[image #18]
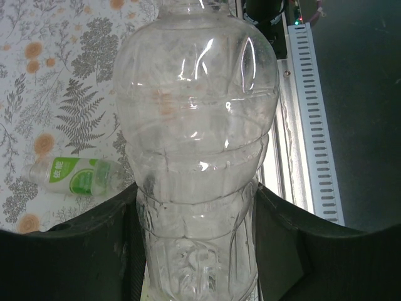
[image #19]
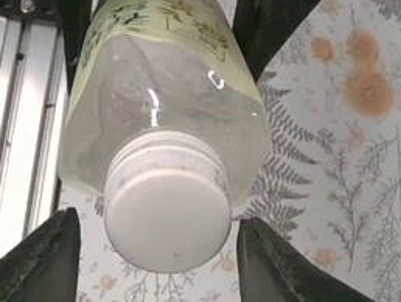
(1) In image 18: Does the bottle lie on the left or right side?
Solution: Left
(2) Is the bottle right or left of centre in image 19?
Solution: Left
